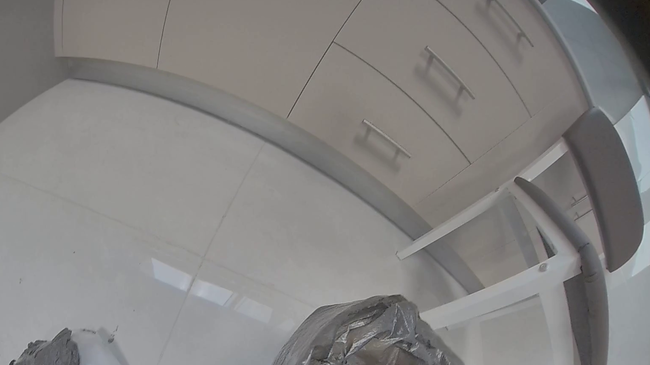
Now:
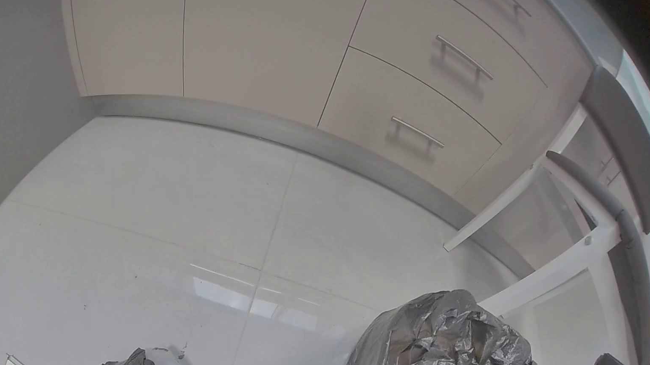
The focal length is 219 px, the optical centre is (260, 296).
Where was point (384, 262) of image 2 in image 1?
[333, 262]
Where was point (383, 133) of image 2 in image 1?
[352, 135]
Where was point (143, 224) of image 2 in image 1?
[89, 197]
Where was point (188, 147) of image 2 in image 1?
[152, 121]
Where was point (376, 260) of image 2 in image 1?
[325, 260]
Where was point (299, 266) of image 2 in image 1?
[243, 257]
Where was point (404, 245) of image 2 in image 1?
[356, 248]
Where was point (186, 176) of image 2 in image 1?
[143, 151]
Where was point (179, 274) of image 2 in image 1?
[117, 254]
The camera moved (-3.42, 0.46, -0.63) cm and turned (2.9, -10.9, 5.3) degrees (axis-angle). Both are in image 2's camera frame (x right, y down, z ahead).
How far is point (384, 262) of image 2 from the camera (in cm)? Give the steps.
Match in image 1: (333, 262)
Lens distortion: too large to triangulate
Depth ≈ 47.2 cm
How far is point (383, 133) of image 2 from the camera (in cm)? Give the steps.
Match in image 1: (352, 135)
Lens distortion: too large to triangulate
Depth ≈ 42.7 cm
